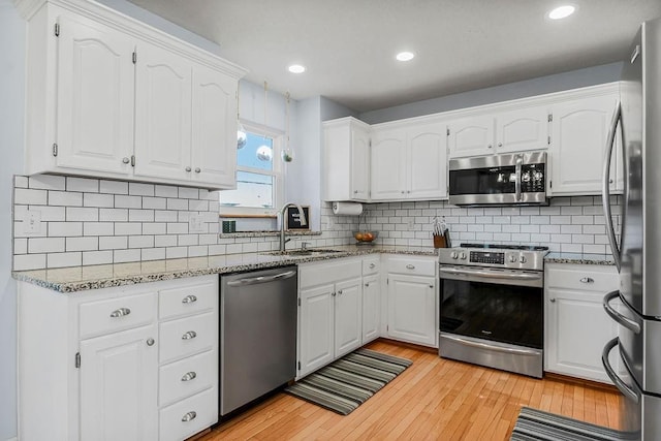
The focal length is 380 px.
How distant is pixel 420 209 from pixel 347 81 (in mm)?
1581

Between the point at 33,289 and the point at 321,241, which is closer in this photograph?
the point at 33,289

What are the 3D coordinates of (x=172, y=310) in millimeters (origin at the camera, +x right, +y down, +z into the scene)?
(-805, 459, 1940)

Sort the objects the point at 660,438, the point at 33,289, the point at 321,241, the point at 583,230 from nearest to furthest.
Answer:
1. the point at 660,438
2. the point at 33,289
3. the point at 583,230
4. the point at 321,241

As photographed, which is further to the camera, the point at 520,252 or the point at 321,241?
the point at 321,241

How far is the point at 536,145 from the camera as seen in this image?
3.25 metres

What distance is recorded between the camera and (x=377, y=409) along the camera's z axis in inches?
97.0

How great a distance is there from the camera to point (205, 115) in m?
2.53

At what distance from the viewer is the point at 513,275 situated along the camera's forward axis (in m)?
3.03

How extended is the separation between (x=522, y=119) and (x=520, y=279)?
140cm

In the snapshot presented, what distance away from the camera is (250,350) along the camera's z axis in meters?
2.34

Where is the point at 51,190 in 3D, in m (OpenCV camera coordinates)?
(-1.54, -0.16, 2.09)

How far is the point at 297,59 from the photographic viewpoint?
3.15 meters

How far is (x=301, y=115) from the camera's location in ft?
13.7

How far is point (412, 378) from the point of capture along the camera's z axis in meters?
2.95

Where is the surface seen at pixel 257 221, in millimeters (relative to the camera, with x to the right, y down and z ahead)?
(-707, 10, 3688)

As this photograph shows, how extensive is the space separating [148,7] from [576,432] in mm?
3668

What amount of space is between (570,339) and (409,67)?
2541mm

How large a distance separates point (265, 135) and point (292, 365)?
7.39 ft

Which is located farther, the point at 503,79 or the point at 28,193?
the point at 503,79

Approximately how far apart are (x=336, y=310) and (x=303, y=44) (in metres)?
2.11

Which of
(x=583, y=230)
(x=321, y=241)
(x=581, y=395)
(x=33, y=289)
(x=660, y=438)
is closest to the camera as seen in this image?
(x=660, y=438)

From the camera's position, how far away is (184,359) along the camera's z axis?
78.9 inches
